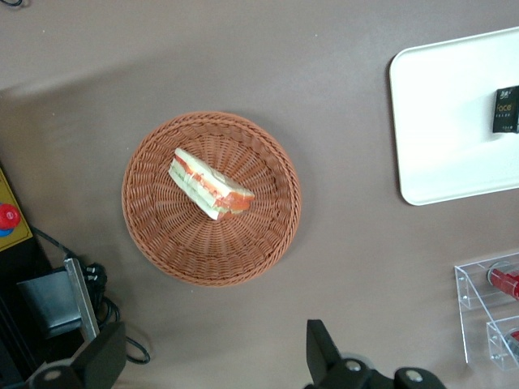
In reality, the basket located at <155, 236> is 11.4 in wide.
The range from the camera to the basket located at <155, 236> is 21.6 in.
